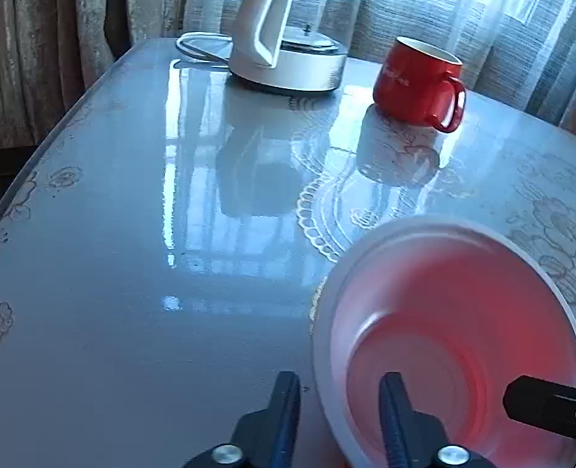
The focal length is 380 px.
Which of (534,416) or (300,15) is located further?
(300,15)

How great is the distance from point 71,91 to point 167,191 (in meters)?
0.80

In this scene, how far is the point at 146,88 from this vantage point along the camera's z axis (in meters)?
0.36

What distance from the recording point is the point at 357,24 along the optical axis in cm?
81.4

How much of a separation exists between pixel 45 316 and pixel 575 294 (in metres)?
0.36

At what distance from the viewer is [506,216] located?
0.30 meters

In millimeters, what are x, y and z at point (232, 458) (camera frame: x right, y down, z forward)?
(-13, 48, 71)

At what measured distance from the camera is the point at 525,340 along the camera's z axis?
0.474ft

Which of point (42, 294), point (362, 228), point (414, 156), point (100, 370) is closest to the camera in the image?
point (100, 370)

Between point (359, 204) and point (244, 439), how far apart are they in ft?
0.67

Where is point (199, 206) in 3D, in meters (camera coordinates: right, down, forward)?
(-0.056, -0.018, 0.234)

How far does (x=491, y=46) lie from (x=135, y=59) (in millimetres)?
860

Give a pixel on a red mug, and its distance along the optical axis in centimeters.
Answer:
[420,84], 36.1 centimeters

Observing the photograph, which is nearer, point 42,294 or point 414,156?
point 42,294

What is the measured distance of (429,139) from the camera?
38.1 centimetres

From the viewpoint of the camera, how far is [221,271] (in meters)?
0.20

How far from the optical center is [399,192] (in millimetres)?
286

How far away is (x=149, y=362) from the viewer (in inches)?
5.97
